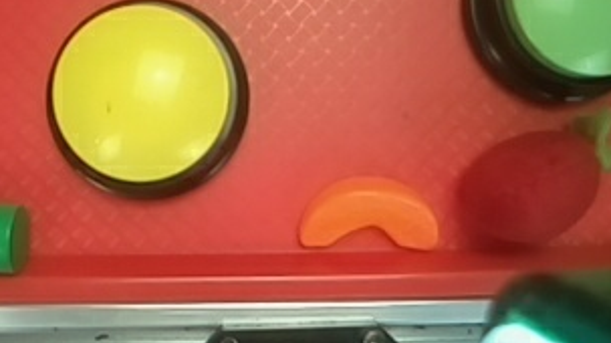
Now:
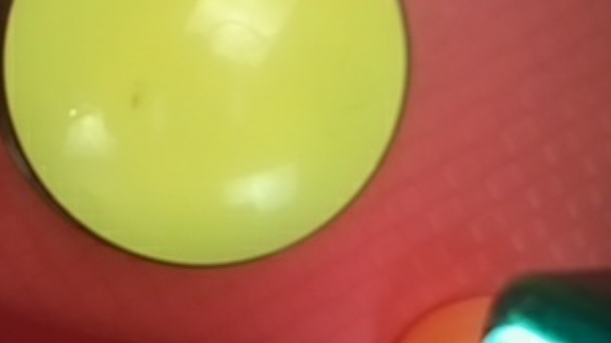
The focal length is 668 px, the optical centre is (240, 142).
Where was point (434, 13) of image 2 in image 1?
[259, 42]
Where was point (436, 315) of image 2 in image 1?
[315, 198]
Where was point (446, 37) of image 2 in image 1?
[269, 52]
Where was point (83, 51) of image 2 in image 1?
[84, 97]
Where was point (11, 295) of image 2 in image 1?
[88, 242]
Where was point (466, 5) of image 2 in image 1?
[274, 33]
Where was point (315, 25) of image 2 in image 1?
[176, 58]
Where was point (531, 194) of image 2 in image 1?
[346, 118]
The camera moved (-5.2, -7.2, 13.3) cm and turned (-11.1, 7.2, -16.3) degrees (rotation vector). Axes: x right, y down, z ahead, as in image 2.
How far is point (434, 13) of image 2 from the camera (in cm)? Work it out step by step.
Same point in image 1: (259, 42)
Lens distortion: small
Corrected for the turn = (259, 42) rotated by (11.1, -7.2, 16.3) degrees = (222, -97)
Shift in x = 222 − 434 = -212 px
Pixels from centre = 222 − 240 = -18 px
Depth = (focal length × move right − pixels from centre × move ahead) / shift = (668 × (-5.2) − (-18) × 13.3) / (-212) = (-3473.6 − (-239.4)) / (-212) = -3234.2 / (-212) = 15.3 cm
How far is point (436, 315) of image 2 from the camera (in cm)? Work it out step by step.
Same point in image 1: (315, 198)
Lens distortion: small
Corrected for the turn = (315, 198) rotated by (11.1, -7.2, 16.3) degrees = (231, 77)
Shift in y = 77 − 315 = -238 px
Pixels from centre = 77 − 142 = -65 px
Depth = (focal length × move down − pixels from centre × move ahead) / shift = (668 × (-7.2) − (-65) × 13.3) / (-238) = (-4809.6 − (-864.5)) / (-238) = -3945.1 / (-238) = 16.6 cm
